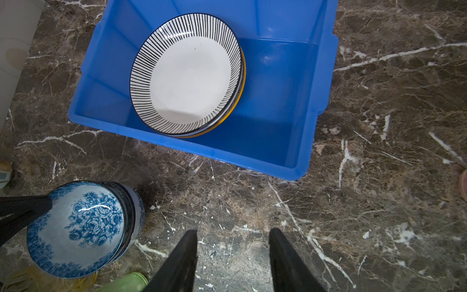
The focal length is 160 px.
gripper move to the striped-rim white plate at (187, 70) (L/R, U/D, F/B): 8.3 cm to the left, then 6.5 cm up, then 27.3 cm forward
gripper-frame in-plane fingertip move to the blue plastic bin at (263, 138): 5.5 cm to the right, then 3.1 cm down
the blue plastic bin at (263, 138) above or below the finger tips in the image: above
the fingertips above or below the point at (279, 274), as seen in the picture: above
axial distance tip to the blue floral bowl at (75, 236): 10.6 cm
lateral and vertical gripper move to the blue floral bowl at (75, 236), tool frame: 24.2 cm to the left, then 14.5 cm down
